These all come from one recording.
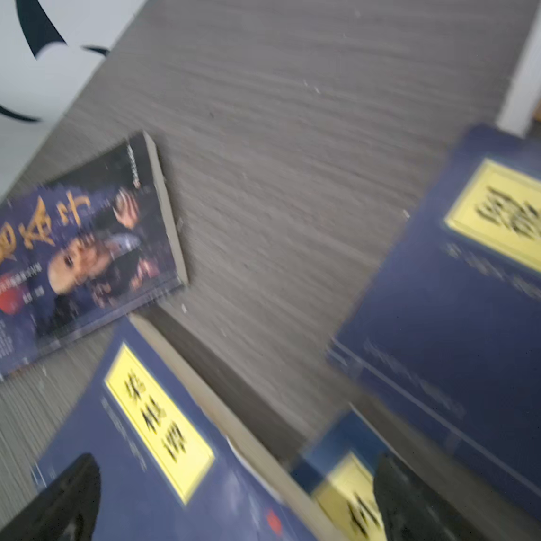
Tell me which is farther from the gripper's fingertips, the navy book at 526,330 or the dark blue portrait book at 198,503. The navy book.
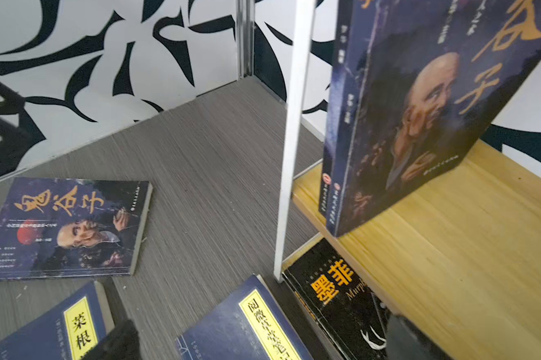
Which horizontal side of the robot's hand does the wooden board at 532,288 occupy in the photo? Right.
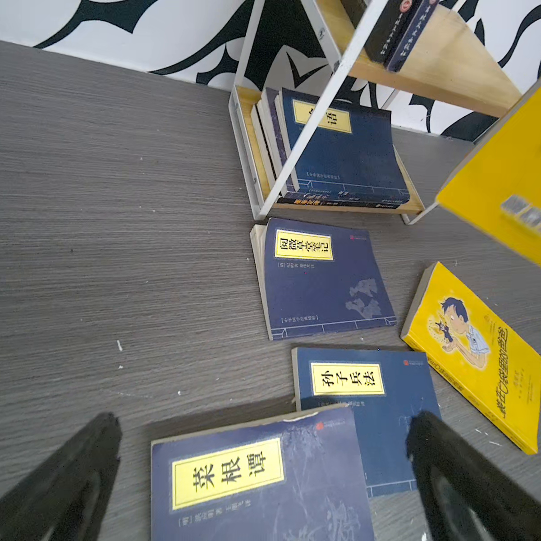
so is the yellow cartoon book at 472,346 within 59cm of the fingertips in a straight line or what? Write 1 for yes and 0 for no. 1
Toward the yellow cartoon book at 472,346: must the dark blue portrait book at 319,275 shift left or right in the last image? Right.
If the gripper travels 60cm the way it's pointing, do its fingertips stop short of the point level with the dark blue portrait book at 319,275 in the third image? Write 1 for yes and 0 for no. 0
